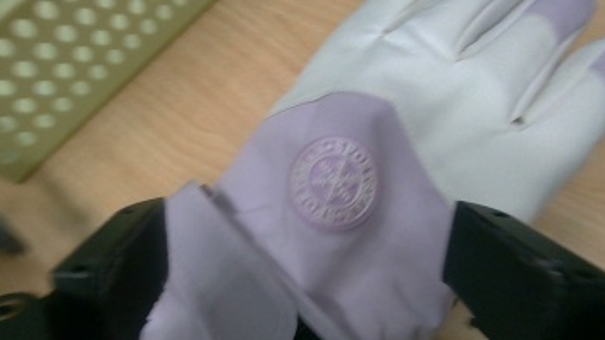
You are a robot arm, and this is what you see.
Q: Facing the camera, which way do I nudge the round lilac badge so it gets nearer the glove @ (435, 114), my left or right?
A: Left.
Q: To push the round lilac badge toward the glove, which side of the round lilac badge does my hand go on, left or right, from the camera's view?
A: Left.
